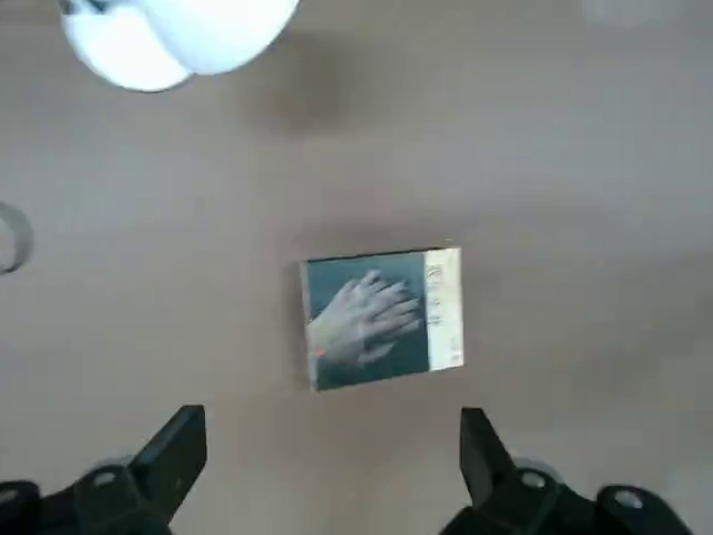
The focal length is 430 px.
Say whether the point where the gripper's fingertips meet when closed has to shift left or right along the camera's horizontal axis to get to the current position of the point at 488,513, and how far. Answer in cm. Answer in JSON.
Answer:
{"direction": "right", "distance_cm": 3.2}

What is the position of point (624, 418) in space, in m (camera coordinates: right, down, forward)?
(0.433, 0.236, 0.697)

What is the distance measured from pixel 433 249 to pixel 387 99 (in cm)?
20.1

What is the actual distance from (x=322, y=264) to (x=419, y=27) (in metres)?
0.319

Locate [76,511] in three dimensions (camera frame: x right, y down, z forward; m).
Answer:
(-0.058, 0.049, 0.088)

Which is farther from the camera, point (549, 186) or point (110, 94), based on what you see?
point (549, 186)

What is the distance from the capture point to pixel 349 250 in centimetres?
55.8

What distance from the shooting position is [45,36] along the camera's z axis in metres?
0.450

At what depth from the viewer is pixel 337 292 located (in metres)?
0.533

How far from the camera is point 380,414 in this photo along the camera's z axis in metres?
0.600

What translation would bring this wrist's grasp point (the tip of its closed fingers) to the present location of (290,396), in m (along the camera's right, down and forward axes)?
(-0.081, 0.110, 0.410)

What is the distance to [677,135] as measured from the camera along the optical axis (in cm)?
64.2

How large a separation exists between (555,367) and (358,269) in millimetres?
352

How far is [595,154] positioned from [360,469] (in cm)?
55.9

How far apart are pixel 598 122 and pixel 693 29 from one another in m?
0.198

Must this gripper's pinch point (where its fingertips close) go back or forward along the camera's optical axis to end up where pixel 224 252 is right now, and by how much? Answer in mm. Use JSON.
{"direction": "forward", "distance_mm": 366}

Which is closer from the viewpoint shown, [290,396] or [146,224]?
[146,224]

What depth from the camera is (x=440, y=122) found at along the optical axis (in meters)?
0.558

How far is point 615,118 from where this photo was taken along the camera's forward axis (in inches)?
24.21

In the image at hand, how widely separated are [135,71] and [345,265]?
1.036 ft

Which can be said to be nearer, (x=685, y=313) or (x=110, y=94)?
(x=110, y=94)

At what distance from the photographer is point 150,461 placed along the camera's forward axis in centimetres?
10.7

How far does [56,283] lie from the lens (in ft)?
1.587

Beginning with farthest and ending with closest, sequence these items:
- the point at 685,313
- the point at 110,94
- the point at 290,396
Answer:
the point at 685,313
the point at 290,396
the point at 110,94

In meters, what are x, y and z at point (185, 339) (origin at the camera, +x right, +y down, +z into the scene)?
(-0.211, 0.080, 0.525)

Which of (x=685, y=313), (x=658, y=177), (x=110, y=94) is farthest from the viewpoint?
(x=685, y=313)

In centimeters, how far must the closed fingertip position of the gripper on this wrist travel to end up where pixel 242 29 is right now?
20.9
